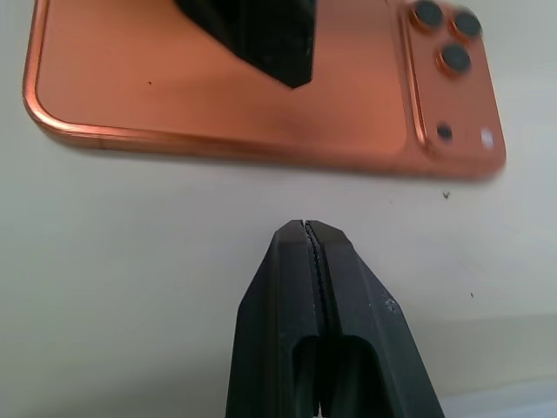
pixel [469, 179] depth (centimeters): 14.0
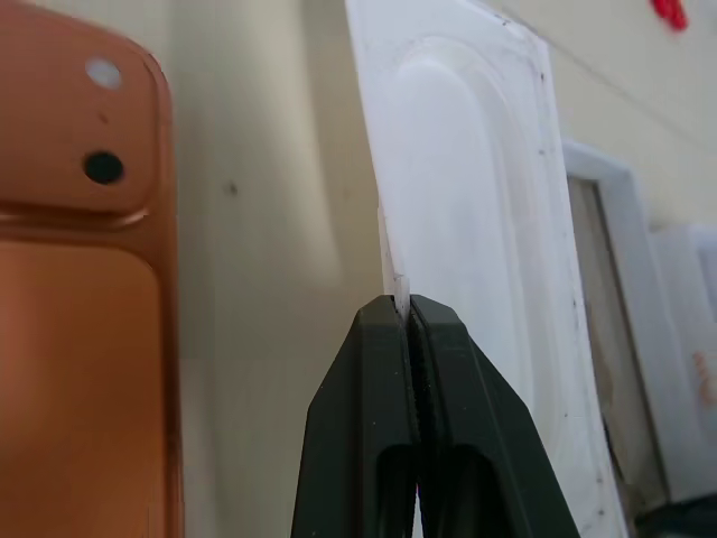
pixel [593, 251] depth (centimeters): 22.5
